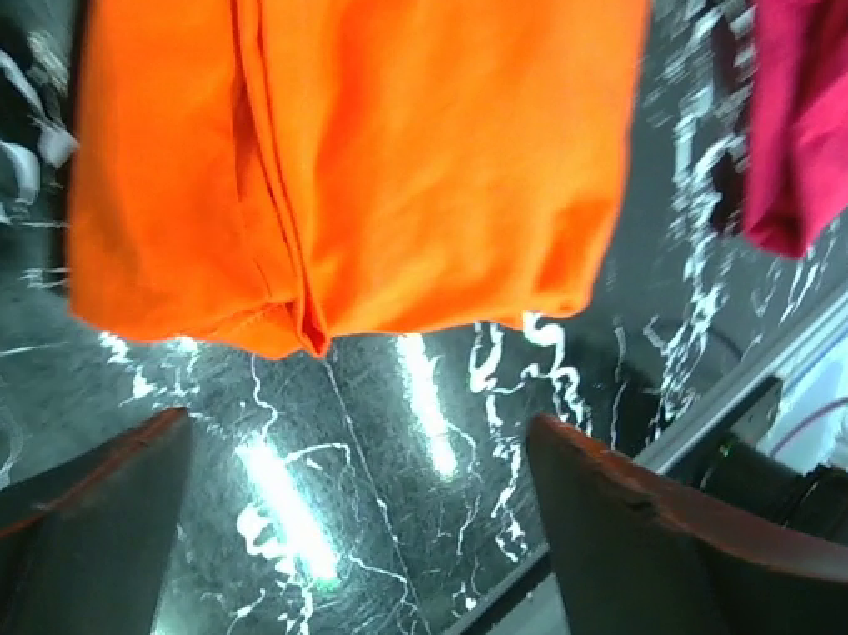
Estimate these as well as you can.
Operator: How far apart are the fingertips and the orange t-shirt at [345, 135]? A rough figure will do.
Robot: 4 in
